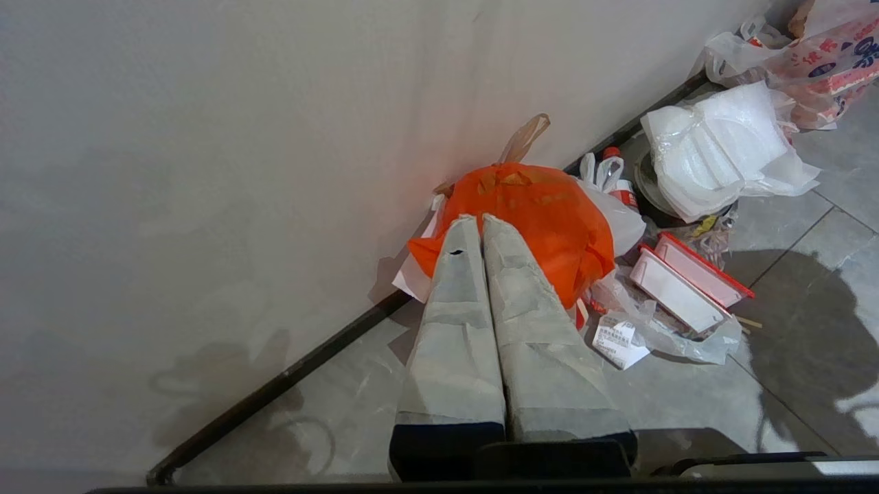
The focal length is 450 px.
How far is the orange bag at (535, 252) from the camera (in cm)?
54.5
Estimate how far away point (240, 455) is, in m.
0.685
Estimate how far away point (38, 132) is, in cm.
25.3
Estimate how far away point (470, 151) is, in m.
0.582
